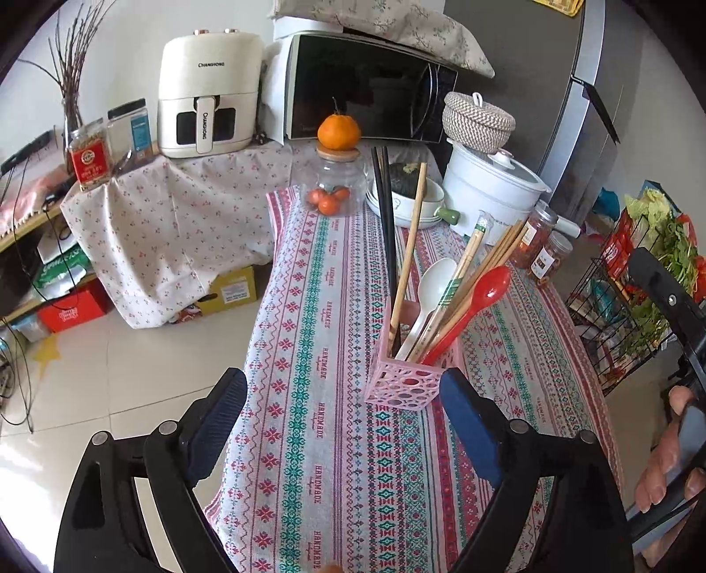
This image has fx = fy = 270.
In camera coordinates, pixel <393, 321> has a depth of 0.239 m.
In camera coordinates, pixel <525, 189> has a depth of 0.411 m.
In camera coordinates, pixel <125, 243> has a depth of 0.442 m.
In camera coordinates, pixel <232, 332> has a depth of 0.675 m.
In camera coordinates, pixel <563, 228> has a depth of 0.527 m.
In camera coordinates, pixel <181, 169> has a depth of 0.455 m.
